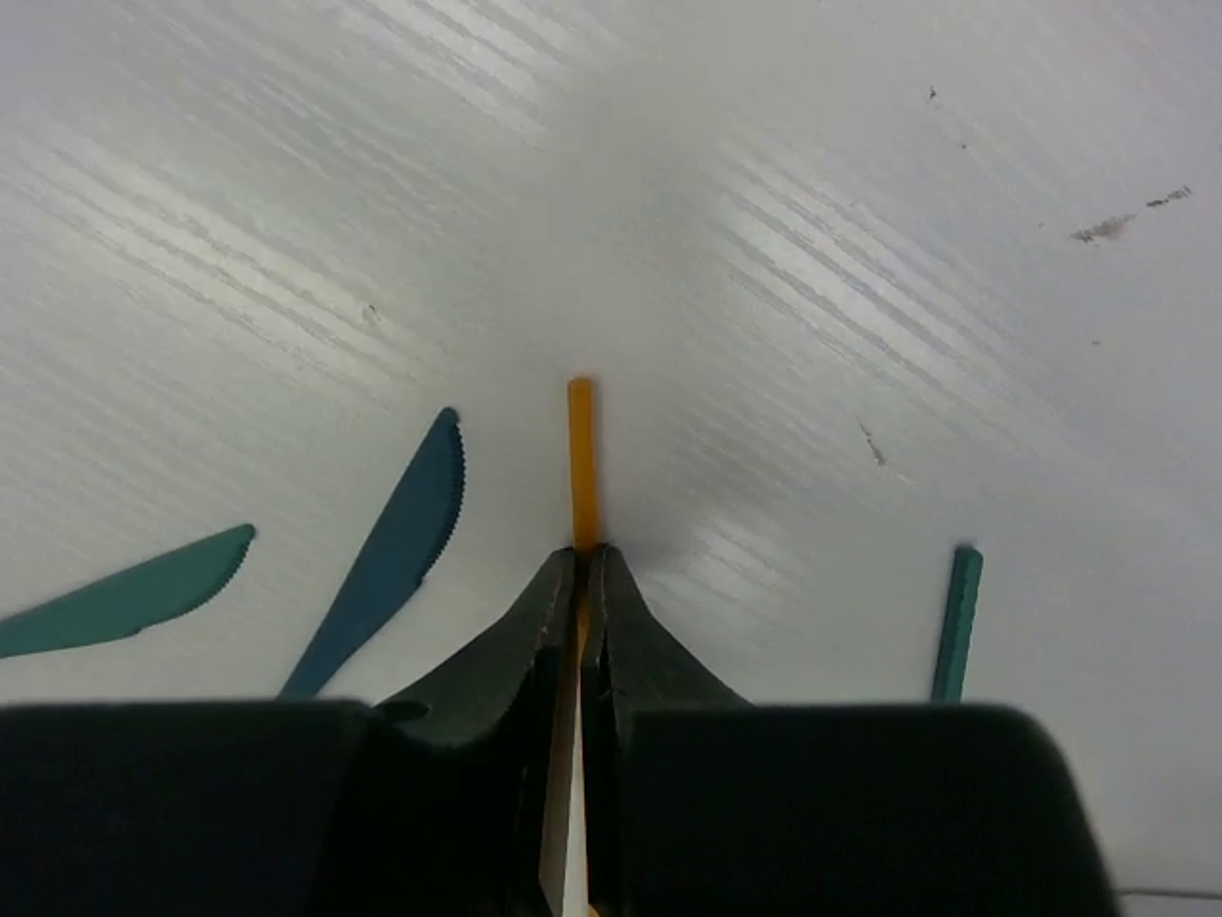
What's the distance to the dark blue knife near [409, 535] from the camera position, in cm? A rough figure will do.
15
